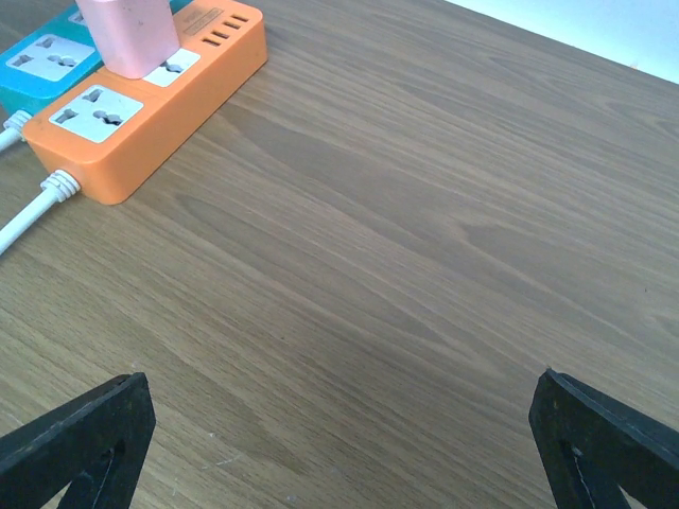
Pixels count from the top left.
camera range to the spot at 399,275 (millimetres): 212
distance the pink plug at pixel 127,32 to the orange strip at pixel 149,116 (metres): 0.042
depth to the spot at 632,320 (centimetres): 21.0
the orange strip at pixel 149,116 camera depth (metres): 0.212
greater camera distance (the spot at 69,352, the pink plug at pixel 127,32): pink plug at pixel 127,32
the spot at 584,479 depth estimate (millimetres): 80
